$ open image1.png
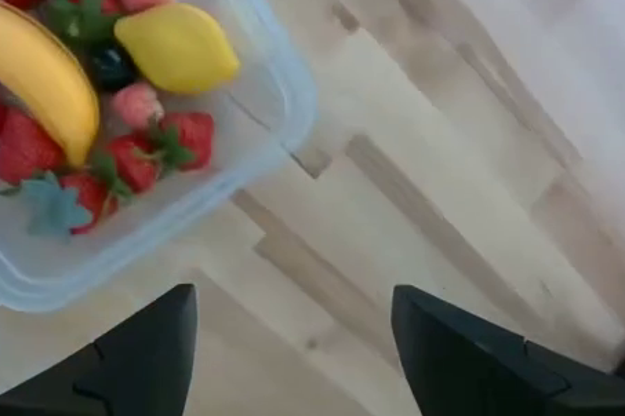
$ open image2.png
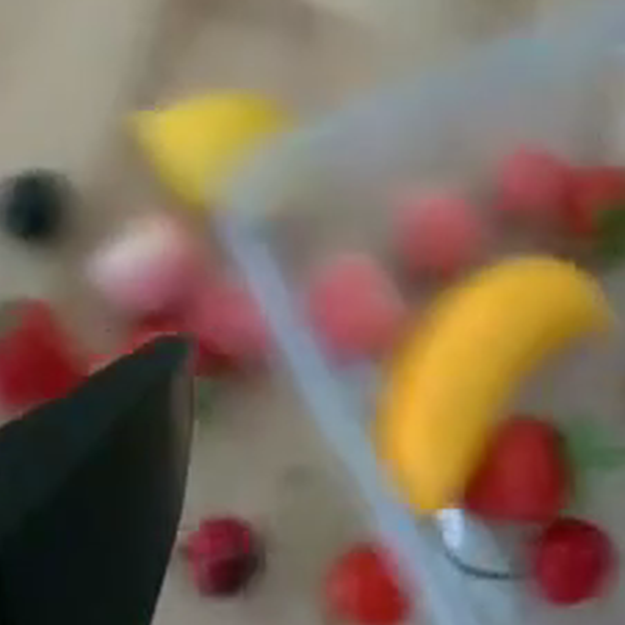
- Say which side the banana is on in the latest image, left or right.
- Right
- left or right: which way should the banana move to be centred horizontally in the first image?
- Right
